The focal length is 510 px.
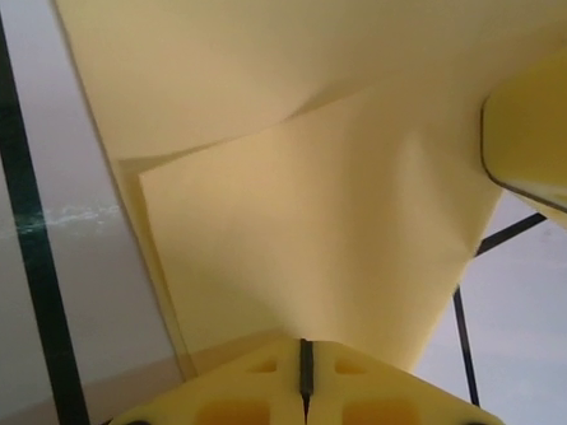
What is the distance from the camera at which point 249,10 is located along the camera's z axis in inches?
3.89

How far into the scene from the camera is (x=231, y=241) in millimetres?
94

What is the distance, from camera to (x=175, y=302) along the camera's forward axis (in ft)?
0.286

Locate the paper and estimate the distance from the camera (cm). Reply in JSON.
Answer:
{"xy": [315, 104], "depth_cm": 10.8}

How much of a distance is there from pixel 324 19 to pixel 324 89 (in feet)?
0.055

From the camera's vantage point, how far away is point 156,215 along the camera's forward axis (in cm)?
8.5

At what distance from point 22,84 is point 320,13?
0.066 m

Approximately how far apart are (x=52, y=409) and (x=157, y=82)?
5.3 centimetres

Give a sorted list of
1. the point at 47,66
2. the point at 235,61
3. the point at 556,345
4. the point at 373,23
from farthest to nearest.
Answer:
the point at 556,345 → the point at 373,23 → the point at 235,61 → the point at 47,66

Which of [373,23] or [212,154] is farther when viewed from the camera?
[373,23]

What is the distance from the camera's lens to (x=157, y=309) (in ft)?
0.280

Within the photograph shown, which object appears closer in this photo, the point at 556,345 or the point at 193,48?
the point at 193,48

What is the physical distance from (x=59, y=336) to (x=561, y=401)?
17.0 cm

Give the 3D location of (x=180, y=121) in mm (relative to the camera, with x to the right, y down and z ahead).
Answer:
(-18, -16, 89)

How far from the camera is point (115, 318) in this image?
0.266ft

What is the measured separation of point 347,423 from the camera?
72mm

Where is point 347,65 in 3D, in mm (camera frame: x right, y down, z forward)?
(15, -34, 115)

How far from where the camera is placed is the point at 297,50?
10.6 cm
